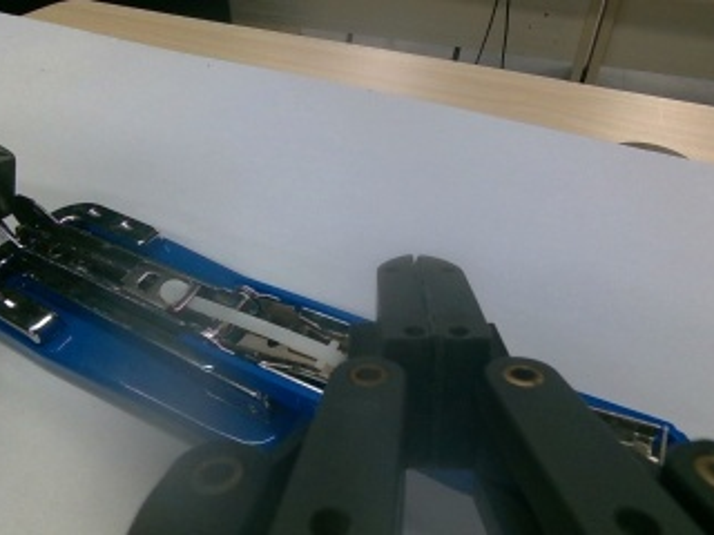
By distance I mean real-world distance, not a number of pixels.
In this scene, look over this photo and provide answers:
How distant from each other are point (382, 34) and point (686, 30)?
0.745m

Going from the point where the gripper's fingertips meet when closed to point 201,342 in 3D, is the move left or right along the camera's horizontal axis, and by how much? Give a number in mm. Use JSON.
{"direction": "left", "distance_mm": 52}

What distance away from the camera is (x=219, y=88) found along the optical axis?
287 mm

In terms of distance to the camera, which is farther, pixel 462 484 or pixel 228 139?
pixel 228 139

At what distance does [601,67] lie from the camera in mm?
1209

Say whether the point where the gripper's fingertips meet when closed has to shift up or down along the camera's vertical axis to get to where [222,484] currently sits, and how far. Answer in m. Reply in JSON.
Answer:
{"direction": "down", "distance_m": 0.017}

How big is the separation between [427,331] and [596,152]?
0.612ft

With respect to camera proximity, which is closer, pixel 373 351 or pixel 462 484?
pixel 373 351

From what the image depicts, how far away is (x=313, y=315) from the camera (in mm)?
123

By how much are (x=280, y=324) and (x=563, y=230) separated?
0.122m

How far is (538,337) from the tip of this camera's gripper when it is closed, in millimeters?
65

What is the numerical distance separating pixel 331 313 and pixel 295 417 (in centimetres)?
3.1

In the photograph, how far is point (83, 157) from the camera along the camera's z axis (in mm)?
244

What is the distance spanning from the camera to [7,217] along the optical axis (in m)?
0.162

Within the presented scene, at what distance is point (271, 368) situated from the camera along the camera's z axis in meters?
0.118

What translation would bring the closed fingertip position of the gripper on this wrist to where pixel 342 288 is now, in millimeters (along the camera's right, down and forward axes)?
(-17, 1, 62)

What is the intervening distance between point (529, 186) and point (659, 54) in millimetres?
1225

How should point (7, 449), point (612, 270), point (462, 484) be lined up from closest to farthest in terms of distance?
point (462, 484)
point (7, 449)
point (612, 270)

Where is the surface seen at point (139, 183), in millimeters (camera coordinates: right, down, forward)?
(-100, -38, 225)

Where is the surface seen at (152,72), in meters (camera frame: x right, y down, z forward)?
(-0.128, -0.123, 0.308)

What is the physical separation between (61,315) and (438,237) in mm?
133

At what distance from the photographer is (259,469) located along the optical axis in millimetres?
54

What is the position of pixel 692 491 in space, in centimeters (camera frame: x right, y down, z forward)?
(3.5, 2.3, 4.8)

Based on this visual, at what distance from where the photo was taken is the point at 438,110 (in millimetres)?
256

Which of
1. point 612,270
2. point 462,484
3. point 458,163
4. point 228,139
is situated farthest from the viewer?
point 228,139

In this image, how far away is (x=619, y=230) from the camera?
0.186m
